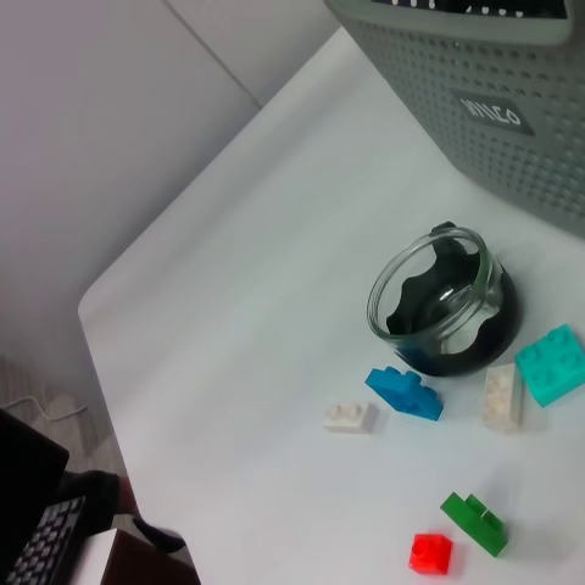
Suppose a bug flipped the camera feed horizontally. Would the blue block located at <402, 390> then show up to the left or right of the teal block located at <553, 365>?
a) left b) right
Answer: b
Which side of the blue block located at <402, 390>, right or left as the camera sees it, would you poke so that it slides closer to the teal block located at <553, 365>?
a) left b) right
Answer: a
